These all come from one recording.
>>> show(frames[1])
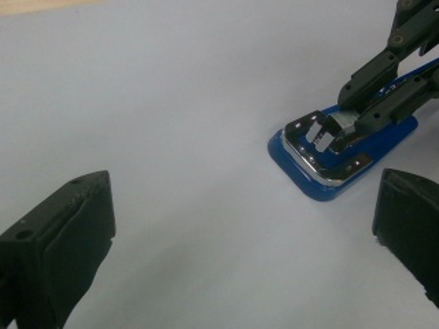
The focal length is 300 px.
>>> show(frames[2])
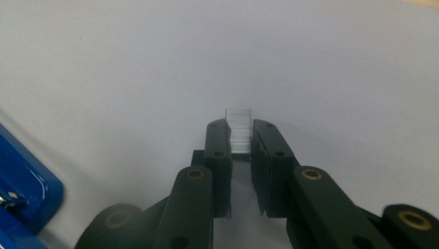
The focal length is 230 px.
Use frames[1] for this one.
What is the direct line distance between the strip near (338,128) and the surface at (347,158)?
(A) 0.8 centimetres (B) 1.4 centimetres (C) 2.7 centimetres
C
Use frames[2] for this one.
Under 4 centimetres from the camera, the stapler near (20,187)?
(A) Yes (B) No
B
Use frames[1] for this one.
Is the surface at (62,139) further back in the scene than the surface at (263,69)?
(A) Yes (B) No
B
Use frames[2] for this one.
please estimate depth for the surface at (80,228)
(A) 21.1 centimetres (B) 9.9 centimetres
B
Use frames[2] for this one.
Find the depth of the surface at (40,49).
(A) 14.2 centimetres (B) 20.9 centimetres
A
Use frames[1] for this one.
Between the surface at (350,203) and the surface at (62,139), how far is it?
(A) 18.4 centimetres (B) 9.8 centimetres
A
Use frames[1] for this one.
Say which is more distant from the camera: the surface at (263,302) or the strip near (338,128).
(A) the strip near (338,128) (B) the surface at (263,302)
A
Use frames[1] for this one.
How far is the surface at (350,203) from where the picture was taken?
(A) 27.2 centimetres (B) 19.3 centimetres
B
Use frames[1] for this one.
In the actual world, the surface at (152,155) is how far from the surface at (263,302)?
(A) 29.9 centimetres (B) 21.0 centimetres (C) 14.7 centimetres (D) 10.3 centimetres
D
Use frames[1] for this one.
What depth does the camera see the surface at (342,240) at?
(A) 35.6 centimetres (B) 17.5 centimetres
B
